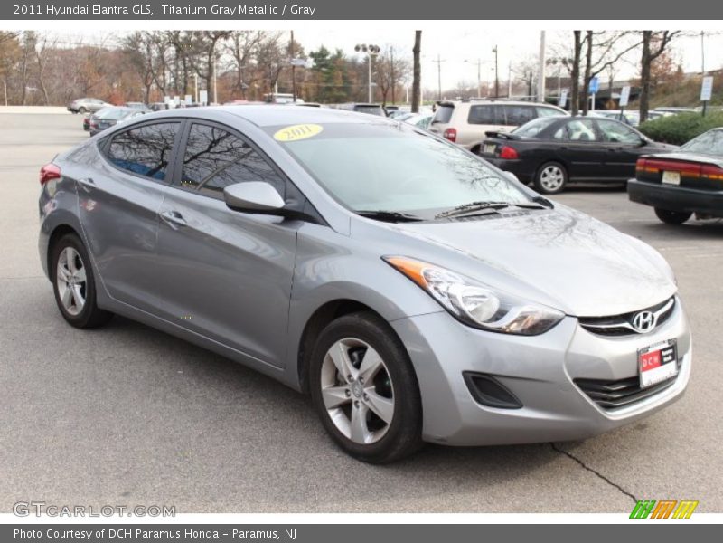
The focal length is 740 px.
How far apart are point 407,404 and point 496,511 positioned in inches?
21.8

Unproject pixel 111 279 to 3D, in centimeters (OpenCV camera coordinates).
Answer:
(-163, 5, 482)

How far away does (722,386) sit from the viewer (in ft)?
14.1

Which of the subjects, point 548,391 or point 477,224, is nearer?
point 548,391

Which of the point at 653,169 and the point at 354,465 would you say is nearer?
the point at 354,465

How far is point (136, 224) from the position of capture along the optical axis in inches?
181

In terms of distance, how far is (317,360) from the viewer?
3.50 metres

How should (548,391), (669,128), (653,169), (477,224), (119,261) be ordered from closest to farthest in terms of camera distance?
1. (548,391)
2. (477,224)
3. (119,261)
4. (653,169)
5. (669,128)

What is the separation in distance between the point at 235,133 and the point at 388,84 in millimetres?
71484

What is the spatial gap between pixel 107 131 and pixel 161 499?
3.18 meters

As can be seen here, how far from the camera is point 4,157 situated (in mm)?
23500

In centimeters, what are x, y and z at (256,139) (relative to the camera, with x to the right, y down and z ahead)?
(-58, -72, 405)

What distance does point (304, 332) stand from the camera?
11.7ft

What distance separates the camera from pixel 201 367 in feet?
15.2

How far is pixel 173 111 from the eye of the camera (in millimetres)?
4793

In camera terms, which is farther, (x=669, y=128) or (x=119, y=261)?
(x=669, y=128)

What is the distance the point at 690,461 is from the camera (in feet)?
11.2

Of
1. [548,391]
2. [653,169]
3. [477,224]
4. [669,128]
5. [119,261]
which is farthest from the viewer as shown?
[669,128]

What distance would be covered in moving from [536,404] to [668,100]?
66.9 m

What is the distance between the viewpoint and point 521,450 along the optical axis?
11.6ft

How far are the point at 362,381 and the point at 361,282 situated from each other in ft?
1.46

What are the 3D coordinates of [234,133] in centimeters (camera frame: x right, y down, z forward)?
(-72, -78, 421)

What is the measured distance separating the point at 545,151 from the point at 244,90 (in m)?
55.2
